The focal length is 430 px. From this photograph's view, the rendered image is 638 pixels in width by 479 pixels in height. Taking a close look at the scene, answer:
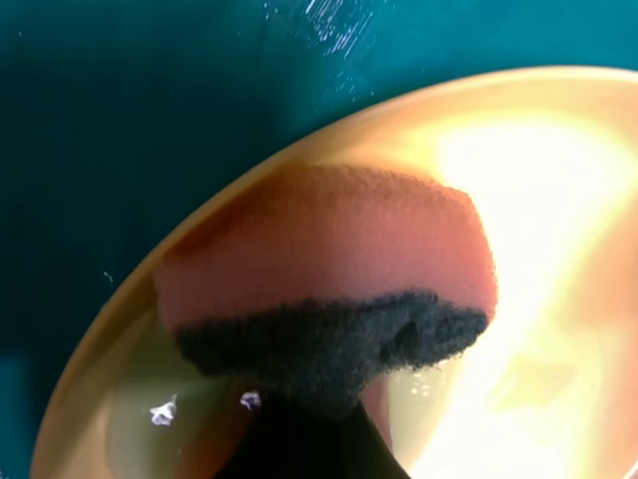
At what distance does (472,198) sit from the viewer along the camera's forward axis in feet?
0.294

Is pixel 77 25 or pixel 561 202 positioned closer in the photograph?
pixel 77 25

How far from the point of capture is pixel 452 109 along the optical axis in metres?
0.082

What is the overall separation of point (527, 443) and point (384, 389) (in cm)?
5.2

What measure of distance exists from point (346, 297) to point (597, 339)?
0.083 metres

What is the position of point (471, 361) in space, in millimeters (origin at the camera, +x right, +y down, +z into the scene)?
(37, 30, 106)

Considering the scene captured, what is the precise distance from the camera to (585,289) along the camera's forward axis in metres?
0.105

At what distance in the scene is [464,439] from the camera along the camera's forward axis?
0.115 metres

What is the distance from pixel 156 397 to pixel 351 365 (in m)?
0.042

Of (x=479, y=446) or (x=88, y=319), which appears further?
(x=479, y=446)

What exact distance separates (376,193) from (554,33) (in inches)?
1.93

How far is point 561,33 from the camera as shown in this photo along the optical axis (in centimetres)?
8.5

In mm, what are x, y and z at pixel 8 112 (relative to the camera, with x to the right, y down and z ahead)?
(-51, -21, 69)

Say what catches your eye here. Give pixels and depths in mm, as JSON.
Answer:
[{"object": "pink sponge", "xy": [323, 253], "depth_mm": 70}]

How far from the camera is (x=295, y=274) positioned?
2.73 inches

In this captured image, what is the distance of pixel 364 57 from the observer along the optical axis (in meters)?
0.079

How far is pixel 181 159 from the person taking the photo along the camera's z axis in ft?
0.254

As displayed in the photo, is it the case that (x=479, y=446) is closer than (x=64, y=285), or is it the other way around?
(x=64, y=285)
